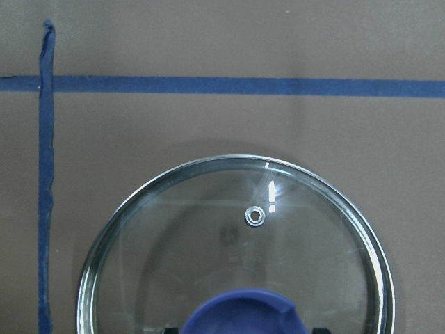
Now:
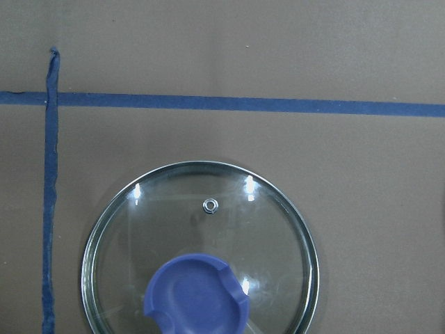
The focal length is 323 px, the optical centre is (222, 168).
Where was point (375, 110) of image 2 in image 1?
out of view
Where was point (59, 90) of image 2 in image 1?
[54, 73]
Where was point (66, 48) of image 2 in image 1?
[62, 21]
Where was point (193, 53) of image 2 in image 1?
[218, 23]
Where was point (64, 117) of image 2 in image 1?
[60, 106]
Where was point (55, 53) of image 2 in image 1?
[50, 27]
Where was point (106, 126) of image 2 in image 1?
[111, 116]
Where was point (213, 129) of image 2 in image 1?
[243, 119]
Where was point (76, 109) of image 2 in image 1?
[75, 96]
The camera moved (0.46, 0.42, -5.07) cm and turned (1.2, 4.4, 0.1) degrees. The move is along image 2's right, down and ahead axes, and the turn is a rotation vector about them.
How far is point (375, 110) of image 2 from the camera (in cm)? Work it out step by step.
Same point in image 1: out of view, so can't triangulate
Depth ≈ 24.6 cm
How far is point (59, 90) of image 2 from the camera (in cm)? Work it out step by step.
Same point in image 1: (54, 73)
Lens distortion: small
Corrected for the turn = (54, 73) rotated by (-1.2, -4.4, -0.1) degrees = (22, 77)
Parallax in x = 22 − 59 = -37 px
Pixels from centre = 22 − 222 = -200 px
Depth = (focal length × move right − pixels from centre × move ahead) / parallax = (323 × 0.46 − (-200) × (-5.07)) / (-37) = (148.58 − 1014) / (-37) = -865.42 / (-37) = 23.4 cm
